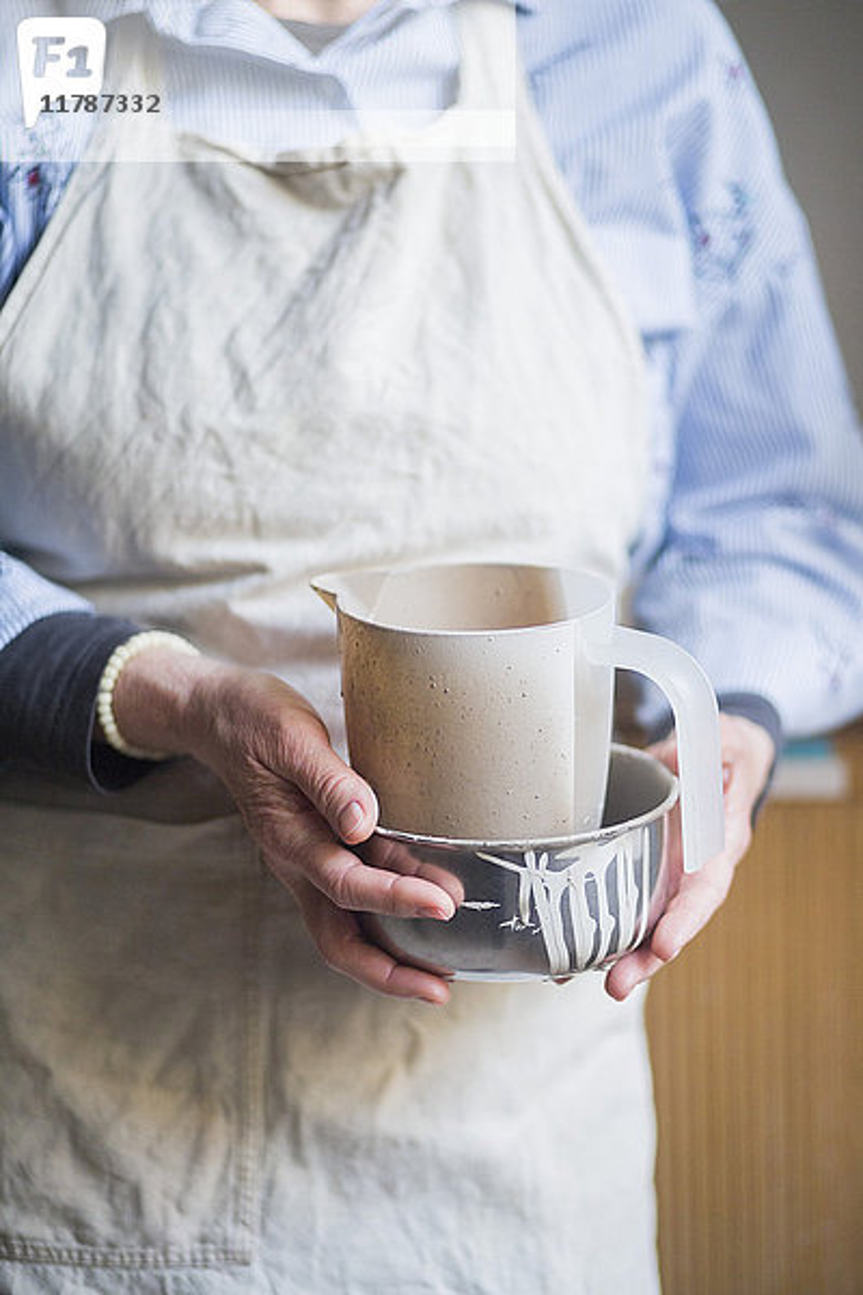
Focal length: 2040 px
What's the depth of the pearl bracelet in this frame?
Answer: 874 mm
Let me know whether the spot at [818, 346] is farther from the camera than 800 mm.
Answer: yes
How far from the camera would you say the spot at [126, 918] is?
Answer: 950 mm
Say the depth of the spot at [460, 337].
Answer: 929 mm
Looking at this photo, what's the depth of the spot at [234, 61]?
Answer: 919 mm
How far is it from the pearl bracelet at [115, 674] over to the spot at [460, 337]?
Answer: 220 mm
